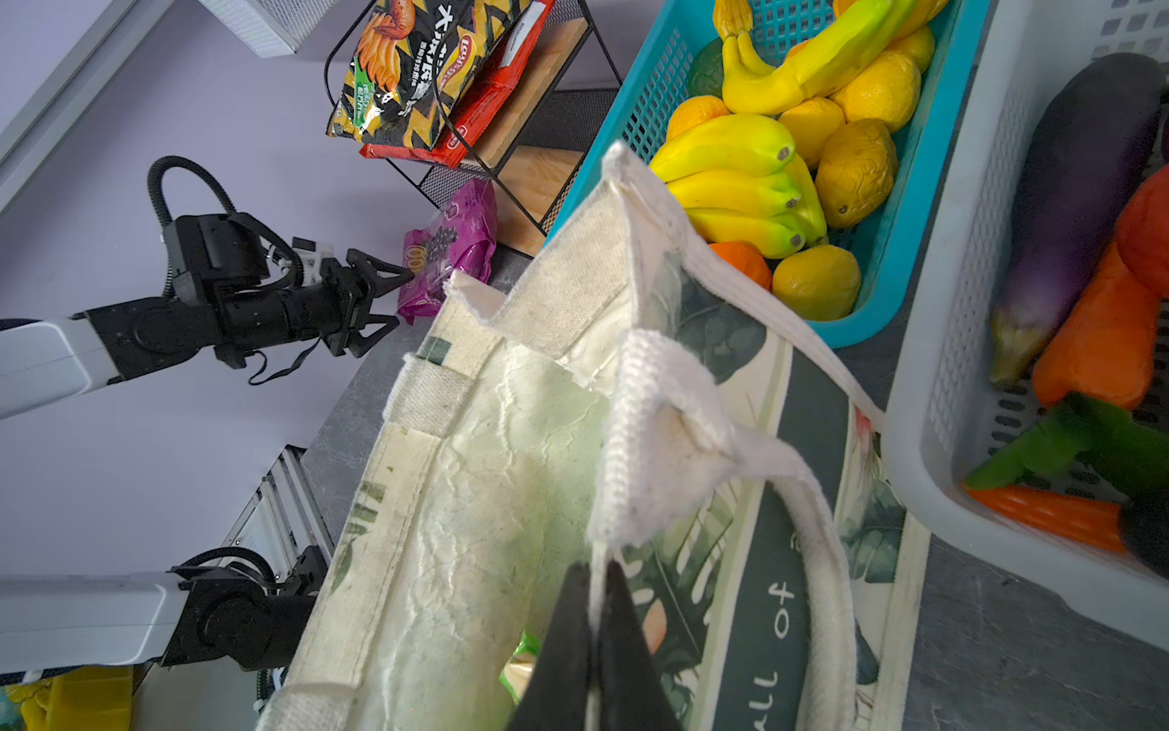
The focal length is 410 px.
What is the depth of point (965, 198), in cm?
20.5
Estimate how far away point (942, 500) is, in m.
0.166
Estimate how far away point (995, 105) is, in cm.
21.6
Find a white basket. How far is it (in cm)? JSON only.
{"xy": [951, 417], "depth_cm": 21.7}
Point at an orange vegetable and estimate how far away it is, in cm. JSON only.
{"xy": [1053, 513], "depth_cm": 19.7}
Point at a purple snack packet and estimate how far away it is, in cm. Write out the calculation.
Pixel: (444, 247)
Opposite edges: (398, 299), (496, 214)
Apparent size = √((496 − 398)² + (299 − 214)²) = 130 px
Real size ≈ 18.6 cm
Depth = focal length × real size ÷ apparent size = 410 × 18.6 ÷ 130 = 58.7 cm
